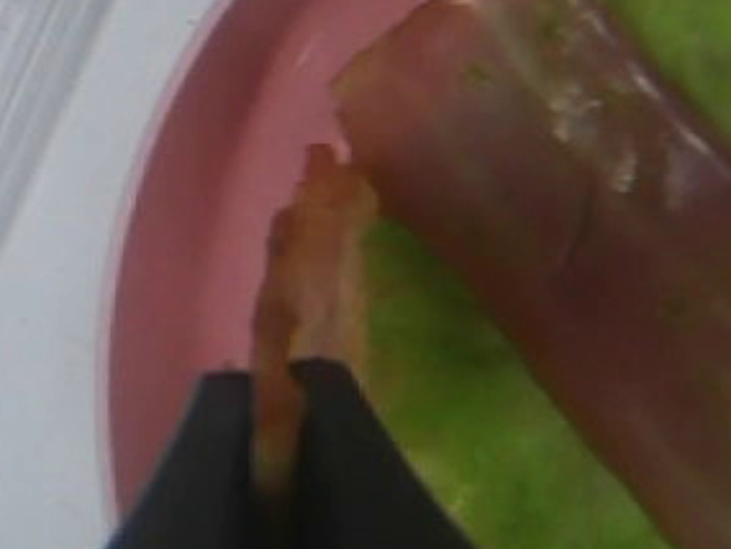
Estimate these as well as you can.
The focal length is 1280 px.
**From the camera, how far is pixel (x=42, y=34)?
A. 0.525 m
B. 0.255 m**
B

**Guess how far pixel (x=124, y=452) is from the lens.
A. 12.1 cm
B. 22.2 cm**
B

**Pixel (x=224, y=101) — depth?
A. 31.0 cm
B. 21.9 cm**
B

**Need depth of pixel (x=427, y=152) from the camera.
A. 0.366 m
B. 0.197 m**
B

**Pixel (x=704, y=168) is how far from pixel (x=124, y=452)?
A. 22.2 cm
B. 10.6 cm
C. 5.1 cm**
B

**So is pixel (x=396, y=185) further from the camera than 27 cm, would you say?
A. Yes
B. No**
B

